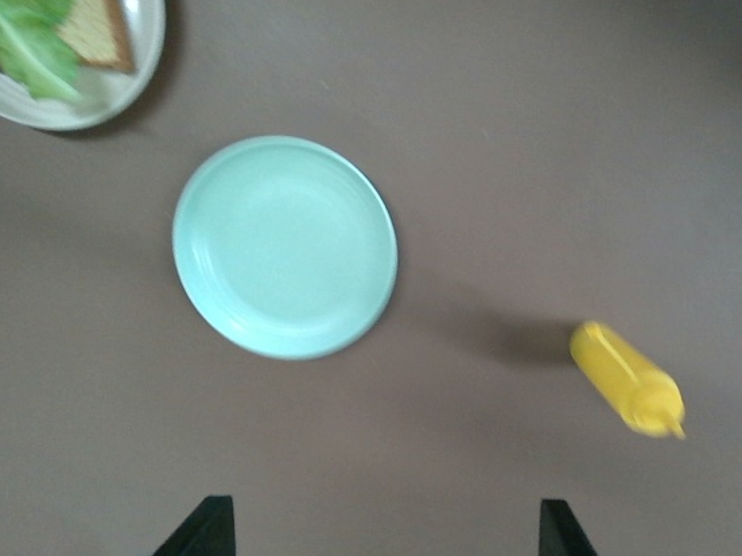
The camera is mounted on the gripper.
The mint-green plate width (cm)? Reply in plain English.
The mint-green plate is approximately 20.0 centimeters in width.

Need depth of the bottle from the camera. Report lengths in cm. Reply in plain English.
Measured from the camera, the bottle is 39.7 centimeters away.

